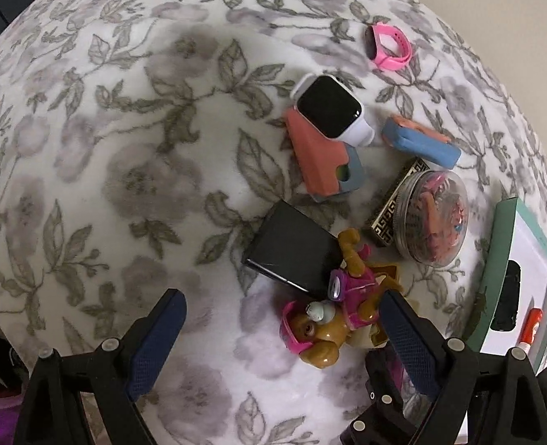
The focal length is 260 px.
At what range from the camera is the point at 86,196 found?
149 mm

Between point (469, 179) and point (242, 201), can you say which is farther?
point (469, 179)

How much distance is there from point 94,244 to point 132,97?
0.382ft

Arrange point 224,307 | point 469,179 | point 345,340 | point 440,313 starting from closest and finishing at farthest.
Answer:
point 345,340 → point 224,307 → point 440,313 → point 469,179

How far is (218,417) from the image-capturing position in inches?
5.63

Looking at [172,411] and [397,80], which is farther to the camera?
[397,80]

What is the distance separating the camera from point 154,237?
15.4 centimetres

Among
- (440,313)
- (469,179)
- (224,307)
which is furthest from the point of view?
(469,179)

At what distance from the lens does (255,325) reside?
15.7 cm

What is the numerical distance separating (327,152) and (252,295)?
0.343 feet

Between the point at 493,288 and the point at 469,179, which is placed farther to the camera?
the point at 469,179

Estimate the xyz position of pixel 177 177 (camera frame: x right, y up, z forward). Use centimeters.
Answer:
(-6.5, 3.0, 16.1)

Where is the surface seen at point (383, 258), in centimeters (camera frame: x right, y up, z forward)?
(8.2, -2.7, 17.5)

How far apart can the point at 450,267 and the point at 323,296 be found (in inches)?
5.30

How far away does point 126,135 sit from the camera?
0.521ft

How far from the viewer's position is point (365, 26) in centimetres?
20.7

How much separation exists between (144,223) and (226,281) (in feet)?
0.220

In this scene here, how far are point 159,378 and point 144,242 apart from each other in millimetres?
97

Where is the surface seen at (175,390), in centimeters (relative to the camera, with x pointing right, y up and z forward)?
(-7.0, -11.8, 14.2)

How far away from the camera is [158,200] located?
15.8cm

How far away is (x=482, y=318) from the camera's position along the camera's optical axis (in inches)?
6.38

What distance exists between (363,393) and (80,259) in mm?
238

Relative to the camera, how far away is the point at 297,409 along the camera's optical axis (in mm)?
152
